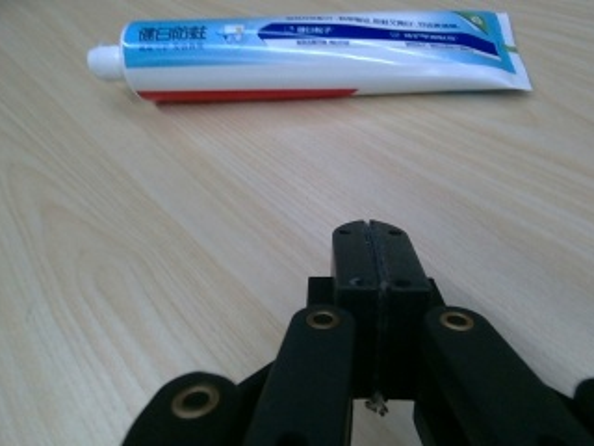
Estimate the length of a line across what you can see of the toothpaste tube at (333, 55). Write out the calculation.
Real size ≈ 20.7 cm
Opposite edges: (88, 64), (514, 49)
Size in the image = √((514 − 88)² + (64 − 49)²) = 426 px
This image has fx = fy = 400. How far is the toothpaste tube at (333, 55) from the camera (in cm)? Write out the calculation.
Depth = focal length × real size / size in the image = 400 × 20.7 / 426 = 19.4 cm
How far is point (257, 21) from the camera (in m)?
0.188
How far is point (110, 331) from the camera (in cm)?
14.7
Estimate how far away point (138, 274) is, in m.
0.159
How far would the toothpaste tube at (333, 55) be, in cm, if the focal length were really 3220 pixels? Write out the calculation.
Depth = focal length × real size / size in the image = 3220 × 20.7 / 426 = 156.5 cm
